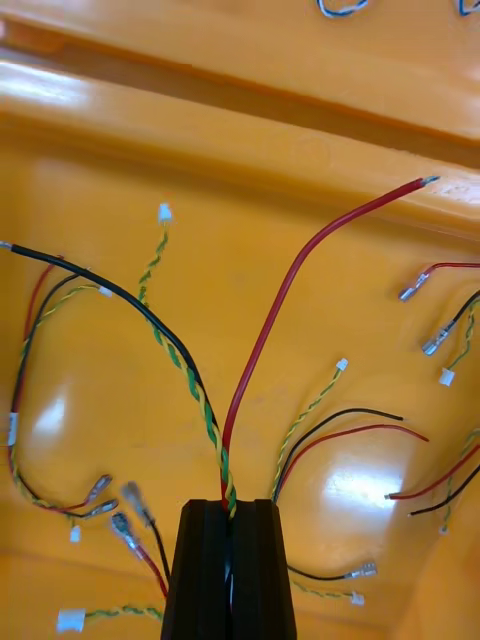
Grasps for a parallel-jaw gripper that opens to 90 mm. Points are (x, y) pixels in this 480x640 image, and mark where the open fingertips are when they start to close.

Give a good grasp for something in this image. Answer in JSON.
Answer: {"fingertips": [[221, 458], [236, 342]]}

